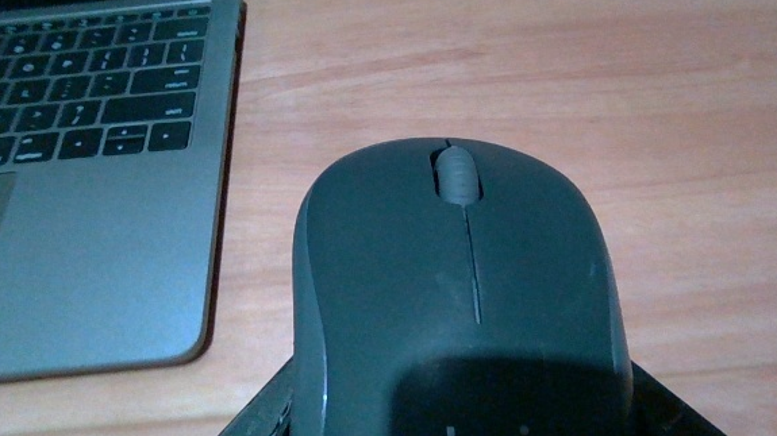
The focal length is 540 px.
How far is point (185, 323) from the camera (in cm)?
18.1
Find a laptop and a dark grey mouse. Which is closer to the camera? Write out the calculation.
Laptop: pixel (108, 15), depth ≈ 27.0 cm
Dark grey mouse: pixel (460, 409), depth ≈ 7.1 cm
Comparison: 7.1 < 27.0
Closer: dark grey mouse
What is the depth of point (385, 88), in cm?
25.0
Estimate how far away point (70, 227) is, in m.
0.203
